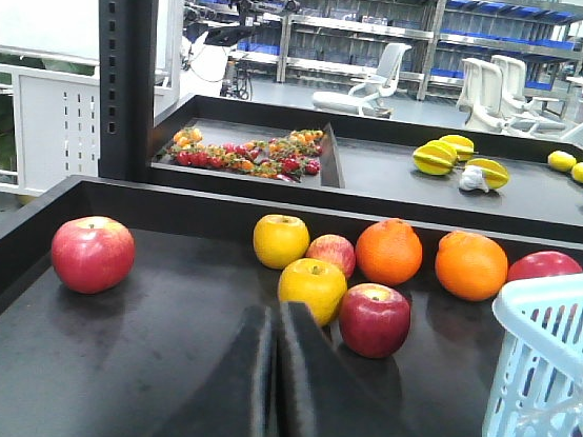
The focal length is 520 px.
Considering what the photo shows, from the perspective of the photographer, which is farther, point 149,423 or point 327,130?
point 327,130

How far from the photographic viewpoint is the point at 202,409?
75 mm

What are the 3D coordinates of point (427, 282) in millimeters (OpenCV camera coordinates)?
(205, 98, 798)

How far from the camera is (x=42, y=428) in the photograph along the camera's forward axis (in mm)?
441

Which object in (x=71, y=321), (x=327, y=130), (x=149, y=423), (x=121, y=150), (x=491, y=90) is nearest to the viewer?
(x=149, y=423)

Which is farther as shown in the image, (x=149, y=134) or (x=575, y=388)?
(x=149, y=134)

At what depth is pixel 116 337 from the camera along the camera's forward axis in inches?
22.40

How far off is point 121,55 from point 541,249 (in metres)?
0.702

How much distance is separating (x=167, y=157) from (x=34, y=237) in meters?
0.516

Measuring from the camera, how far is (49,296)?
0.618 m

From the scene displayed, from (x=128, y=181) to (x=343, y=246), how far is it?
14.60 inches

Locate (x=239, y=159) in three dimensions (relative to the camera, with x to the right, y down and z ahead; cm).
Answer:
(-12.0, -13.2, 116.0)

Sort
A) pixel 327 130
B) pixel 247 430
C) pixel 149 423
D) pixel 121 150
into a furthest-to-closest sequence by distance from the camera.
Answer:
pixel 327 130 → pixel 121 150 → pixel 149 423 → pixel 247 430

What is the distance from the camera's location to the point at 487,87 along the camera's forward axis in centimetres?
276.4

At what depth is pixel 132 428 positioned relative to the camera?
1.501 feet

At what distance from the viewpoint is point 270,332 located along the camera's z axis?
10.0 centimetres

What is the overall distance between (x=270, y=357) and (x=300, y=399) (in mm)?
15

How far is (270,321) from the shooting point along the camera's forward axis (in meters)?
0.105

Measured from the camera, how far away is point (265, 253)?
745 mm

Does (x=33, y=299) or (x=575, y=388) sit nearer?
(x=575, y=388)

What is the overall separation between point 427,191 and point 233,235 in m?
0.552

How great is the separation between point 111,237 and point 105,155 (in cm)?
24.9

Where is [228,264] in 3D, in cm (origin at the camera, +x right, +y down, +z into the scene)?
(-9.4, 6.9, 76.3)
